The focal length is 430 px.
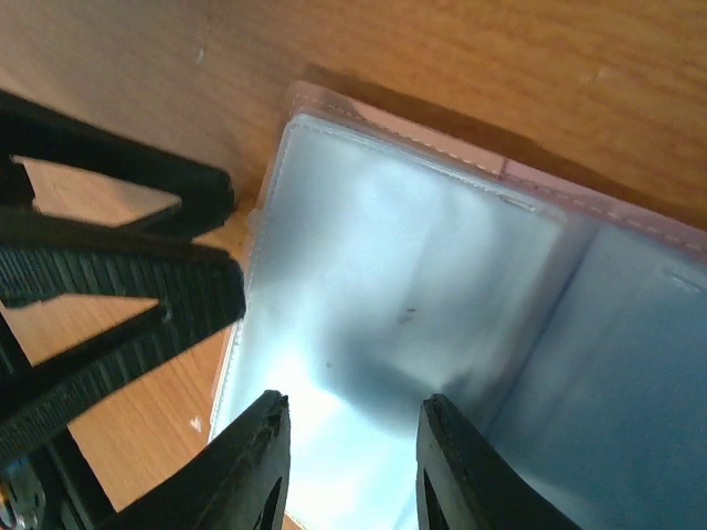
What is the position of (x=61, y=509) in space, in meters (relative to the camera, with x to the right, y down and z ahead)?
(-0.180, 0.152, 0.263)

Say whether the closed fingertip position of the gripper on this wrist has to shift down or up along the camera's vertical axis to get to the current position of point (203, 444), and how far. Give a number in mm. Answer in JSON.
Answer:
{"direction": "down", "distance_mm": 34}

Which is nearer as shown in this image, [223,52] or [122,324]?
[122,324]

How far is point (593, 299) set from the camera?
75 mm

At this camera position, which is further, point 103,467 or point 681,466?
point 103,467

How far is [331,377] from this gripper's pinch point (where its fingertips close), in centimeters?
1.5

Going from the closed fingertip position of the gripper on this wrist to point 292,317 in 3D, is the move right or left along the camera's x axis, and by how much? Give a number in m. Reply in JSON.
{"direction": "left", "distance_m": 0.018}

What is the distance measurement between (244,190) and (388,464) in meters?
0.09

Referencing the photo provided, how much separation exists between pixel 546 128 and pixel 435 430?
0.06 m

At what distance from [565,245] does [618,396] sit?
1.09 inches

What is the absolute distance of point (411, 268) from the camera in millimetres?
91

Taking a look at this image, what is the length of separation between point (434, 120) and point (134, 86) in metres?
0.12

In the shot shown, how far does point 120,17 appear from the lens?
0.16 meters

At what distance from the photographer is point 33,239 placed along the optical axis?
0.220 feet

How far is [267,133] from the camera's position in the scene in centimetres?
12.0

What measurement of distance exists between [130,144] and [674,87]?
11.9cm

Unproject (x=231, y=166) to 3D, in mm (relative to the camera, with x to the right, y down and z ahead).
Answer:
(-37, -29, 131)

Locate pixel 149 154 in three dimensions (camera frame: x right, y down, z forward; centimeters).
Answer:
(-5.4, -2.9, 11.5)

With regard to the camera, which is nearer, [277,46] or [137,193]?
[277,46]

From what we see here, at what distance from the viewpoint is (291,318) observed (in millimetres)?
115

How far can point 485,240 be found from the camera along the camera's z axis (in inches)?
3.23

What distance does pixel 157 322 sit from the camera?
0.273 feet

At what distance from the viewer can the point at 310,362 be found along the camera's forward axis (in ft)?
0.37

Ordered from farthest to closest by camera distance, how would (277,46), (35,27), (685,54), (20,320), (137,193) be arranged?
(20,320) → (35,27) → (137,193) → (277,46) → (685,54)

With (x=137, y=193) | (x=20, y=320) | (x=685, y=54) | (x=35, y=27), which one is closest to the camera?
(x=685, y=54)

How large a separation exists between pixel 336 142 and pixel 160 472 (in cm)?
16.1

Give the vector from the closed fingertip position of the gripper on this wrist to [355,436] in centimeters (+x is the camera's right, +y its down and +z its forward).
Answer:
(-0.1, 1.0, 1.1)
